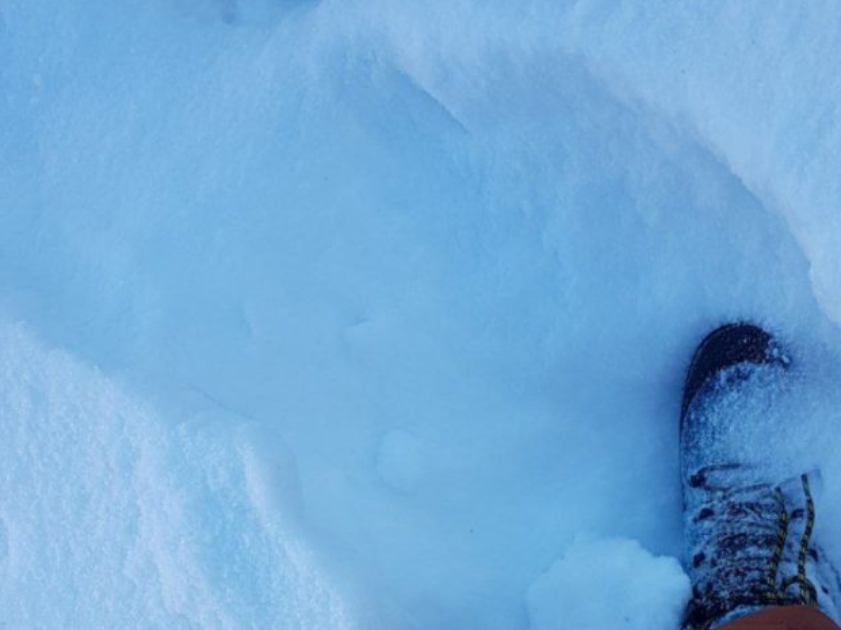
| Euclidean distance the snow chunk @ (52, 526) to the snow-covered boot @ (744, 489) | 0.483 meters |
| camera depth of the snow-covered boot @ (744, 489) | 1.100 meters |
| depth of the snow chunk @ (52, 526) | 1.052 meters |
